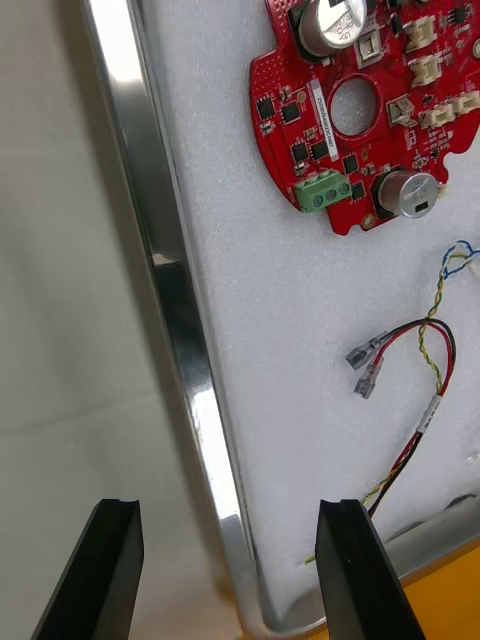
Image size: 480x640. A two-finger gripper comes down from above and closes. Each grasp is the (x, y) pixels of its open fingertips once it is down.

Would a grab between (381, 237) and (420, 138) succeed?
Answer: Yes

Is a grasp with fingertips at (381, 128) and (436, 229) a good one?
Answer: Yes

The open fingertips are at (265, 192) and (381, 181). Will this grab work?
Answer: No

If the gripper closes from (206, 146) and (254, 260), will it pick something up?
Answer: No

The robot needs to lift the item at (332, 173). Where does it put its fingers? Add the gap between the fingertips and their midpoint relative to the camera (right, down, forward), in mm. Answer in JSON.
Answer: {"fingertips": [[302, 147], [331, 226]], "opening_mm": 32, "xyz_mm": [33, -49, 149]}

